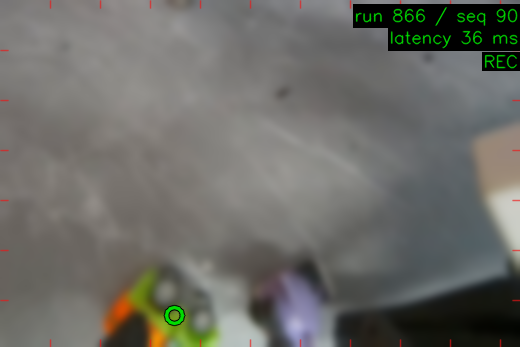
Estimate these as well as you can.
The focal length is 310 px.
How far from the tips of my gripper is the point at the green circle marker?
Roughly 69 millimetres.
